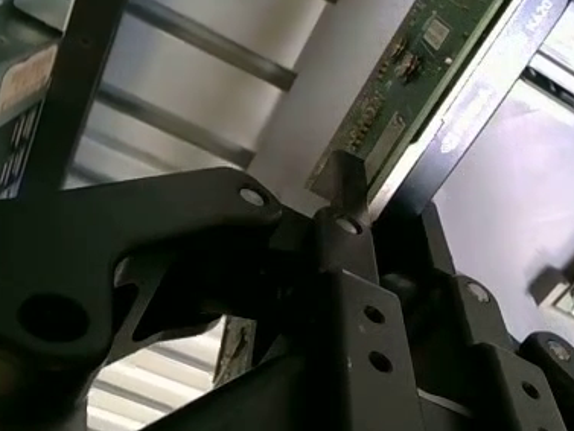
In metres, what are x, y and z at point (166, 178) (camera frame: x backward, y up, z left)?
(-0.104, 0.006, 0.020)

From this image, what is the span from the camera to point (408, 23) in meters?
0.162

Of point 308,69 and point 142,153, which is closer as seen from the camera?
point 308,69

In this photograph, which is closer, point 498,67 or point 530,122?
point 498,67

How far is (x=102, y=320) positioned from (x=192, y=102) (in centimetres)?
18.9

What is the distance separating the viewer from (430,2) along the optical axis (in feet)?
0.509

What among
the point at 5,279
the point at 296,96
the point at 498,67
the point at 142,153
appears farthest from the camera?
the point at 142,153

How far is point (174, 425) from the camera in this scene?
68mm

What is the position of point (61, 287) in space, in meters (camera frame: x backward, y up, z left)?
(-0.073, -0.008, 0.026)

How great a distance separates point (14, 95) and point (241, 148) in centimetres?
8.8

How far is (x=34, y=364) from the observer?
0.209ft

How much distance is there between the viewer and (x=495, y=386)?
0.087 meters

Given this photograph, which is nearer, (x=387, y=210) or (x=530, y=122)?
(x=387, y=210)

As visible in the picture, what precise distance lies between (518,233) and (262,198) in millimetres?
179

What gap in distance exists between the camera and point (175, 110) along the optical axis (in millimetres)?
253

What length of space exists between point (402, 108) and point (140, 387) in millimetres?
245

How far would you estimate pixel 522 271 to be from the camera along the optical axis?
26.6cm

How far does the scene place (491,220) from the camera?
0.256 meters

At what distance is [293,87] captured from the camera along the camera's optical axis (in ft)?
0.790

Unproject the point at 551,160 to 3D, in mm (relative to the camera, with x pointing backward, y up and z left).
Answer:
(-240, 23, -110)

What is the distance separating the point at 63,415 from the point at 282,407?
25 mm

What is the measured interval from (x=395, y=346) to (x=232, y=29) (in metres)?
0.179

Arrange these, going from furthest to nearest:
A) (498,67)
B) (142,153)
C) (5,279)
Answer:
(142,153) → (498,67) → (5,279)
